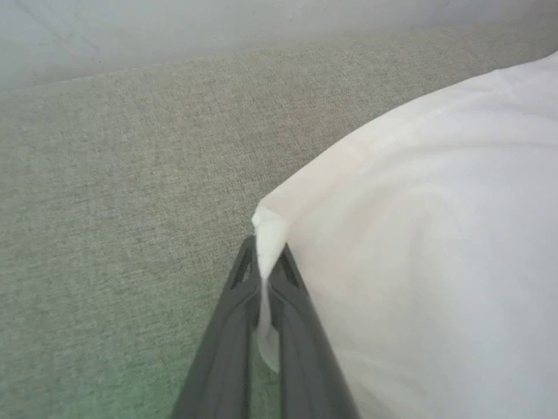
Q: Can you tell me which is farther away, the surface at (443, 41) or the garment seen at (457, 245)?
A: surface at (443, 41)
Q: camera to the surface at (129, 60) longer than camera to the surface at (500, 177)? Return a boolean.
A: True
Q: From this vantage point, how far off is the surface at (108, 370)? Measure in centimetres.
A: 10
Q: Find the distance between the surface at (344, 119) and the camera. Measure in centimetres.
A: 15
